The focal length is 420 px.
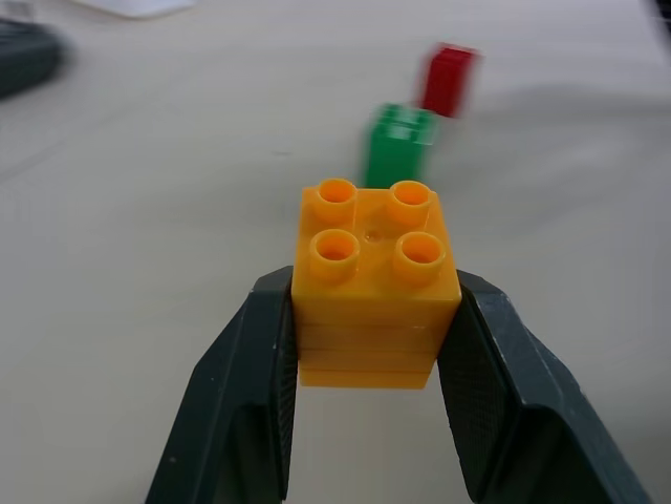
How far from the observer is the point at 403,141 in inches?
8.42

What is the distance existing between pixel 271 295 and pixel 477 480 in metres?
0.048

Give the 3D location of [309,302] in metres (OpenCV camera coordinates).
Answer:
(-0.005, 0.009, 0.079)

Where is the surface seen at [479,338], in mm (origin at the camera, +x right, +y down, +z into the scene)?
(24, 14, 70)

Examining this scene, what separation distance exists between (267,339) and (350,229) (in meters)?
0.032

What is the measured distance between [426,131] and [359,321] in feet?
0.532

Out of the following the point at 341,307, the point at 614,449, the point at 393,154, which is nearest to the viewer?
the point at 614,449

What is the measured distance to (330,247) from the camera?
8.3cm

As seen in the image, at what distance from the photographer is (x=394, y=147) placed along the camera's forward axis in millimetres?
217

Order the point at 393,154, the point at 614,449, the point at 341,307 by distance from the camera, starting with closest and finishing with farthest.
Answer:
the point at 614,449 < the point at 341,307 < the point at 393,154

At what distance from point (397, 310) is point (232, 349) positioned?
1.24 inches

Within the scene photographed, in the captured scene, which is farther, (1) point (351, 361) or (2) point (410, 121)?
(2) point (410, 121)

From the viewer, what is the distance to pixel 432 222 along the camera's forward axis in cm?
9.2

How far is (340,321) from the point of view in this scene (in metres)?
0.083

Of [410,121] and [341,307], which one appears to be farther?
[410,121]

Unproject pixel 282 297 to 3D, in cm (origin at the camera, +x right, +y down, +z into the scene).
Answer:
(-1.0, 0.8, 7.9)

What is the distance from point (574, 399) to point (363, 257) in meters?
0.043

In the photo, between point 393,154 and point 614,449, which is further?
point 393,154

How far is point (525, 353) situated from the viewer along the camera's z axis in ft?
0.212

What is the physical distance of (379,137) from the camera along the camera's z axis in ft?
0.711

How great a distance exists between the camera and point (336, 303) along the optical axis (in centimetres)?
7.9

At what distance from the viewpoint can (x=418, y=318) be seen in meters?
0.081
